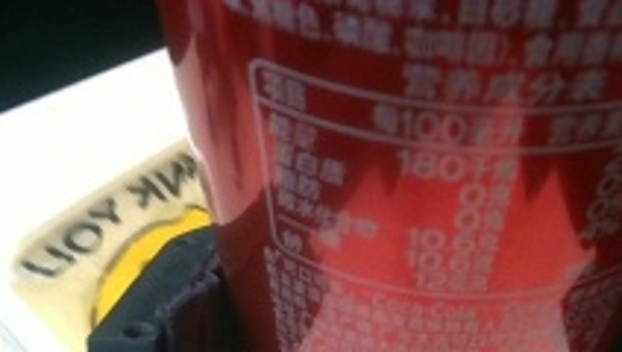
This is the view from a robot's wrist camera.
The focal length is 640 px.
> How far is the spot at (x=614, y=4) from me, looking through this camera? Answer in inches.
1.5in
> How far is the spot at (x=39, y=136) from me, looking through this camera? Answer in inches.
21.2in
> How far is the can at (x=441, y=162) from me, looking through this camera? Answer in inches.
1.9in
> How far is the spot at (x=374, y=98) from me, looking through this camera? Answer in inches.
1.8in
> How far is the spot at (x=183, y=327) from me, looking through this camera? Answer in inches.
2.9in
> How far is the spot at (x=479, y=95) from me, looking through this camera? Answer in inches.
1.7in
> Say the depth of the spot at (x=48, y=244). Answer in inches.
9.9in
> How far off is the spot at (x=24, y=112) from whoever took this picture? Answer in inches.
22.3in
